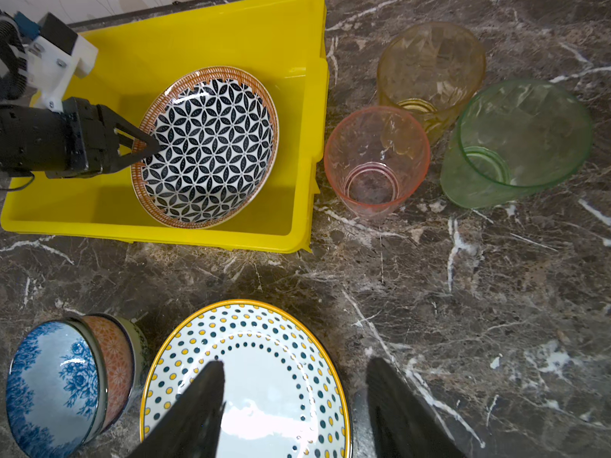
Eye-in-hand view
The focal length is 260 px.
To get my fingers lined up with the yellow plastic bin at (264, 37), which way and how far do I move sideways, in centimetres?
3 centimetres to the left
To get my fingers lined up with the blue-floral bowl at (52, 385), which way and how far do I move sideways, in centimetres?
26 centimetres to the left
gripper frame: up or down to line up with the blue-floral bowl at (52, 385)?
down
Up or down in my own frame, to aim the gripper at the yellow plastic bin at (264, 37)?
up
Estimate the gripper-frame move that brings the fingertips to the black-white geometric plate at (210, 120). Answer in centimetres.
11 centimetres to the left, 5 centimetres up and 32 centimetres forward
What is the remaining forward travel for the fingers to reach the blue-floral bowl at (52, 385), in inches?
5 inches
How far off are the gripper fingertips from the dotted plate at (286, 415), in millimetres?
206 millimetres
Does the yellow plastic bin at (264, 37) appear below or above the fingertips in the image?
above
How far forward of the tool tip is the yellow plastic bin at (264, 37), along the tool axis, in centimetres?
29 centimetres
